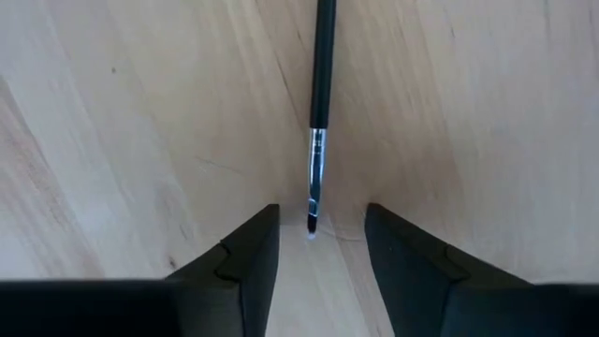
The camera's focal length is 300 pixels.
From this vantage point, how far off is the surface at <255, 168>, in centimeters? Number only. 9.7
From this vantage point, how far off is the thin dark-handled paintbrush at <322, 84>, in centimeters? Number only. 8.6
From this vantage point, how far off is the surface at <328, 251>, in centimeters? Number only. 10.3
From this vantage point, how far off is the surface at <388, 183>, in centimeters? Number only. 9.5
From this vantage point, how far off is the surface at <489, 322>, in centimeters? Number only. 4.9
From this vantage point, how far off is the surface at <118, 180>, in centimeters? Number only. 10.2
